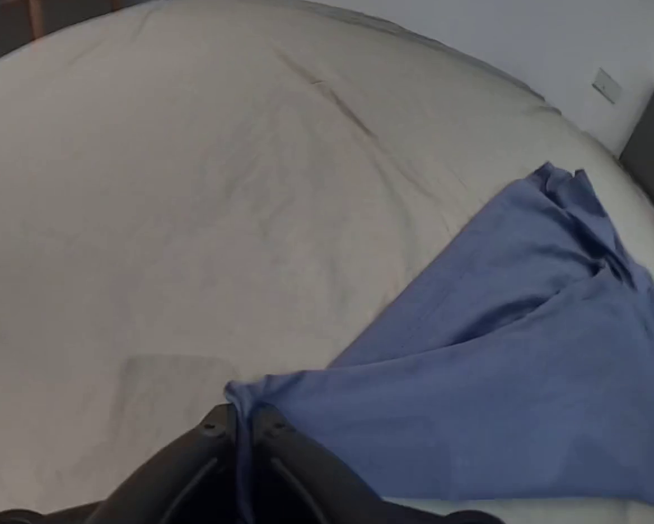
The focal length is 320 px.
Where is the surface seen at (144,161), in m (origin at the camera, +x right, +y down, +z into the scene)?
(-0.120, -0.070, 0.182)

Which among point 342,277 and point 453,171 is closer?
point 342,277

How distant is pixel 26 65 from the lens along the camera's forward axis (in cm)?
26.1

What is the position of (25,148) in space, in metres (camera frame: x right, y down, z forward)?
(-0.232, -0.097, 0.161)

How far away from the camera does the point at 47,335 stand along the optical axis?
0.325ft

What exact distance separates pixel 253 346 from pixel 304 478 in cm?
7.2

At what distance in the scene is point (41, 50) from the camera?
1.008 ft

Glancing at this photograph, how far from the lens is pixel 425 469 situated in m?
0.12

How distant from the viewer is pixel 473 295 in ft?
0.59

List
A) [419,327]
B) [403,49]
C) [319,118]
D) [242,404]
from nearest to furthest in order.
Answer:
[242,404], [419,327], [319,118], [403,49]

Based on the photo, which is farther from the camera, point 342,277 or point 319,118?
point 319,118

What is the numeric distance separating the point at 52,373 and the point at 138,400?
0.04 metres

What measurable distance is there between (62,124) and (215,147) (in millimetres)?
147

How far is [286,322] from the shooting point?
14.2cm

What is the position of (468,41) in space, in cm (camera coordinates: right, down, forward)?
(60.8, -83.0, 99.4)

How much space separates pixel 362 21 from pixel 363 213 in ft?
3.13

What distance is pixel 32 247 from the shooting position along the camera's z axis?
12.0cm

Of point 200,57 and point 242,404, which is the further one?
point 200,57

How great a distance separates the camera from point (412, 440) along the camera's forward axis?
4.94 inches

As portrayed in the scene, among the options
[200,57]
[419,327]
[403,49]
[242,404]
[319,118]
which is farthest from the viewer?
[403,49]

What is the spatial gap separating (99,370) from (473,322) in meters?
0.18

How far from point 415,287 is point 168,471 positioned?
0.487 ft

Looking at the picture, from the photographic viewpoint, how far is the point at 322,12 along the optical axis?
784 millimetres
